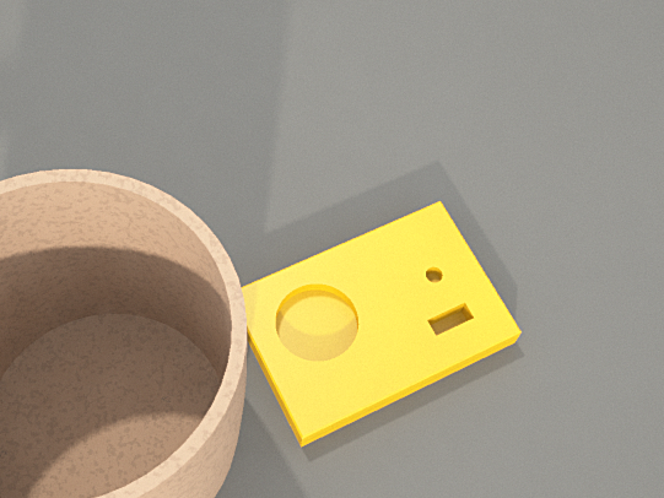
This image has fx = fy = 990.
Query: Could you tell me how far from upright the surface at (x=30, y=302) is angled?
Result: around 4 deg
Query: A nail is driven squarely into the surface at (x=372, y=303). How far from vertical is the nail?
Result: around 0 deg
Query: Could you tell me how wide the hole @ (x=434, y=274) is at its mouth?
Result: around 0.2 inches
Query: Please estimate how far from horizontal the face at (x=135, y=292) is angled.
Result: around 86 deg
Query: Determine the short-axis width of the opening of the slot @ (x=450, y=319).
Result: around 0.2 inches
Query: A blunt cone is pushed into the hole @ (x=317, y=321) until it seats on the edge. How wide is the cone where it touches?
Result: around 0.9 inches
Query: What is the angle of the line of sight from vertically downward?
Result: around 26 deg
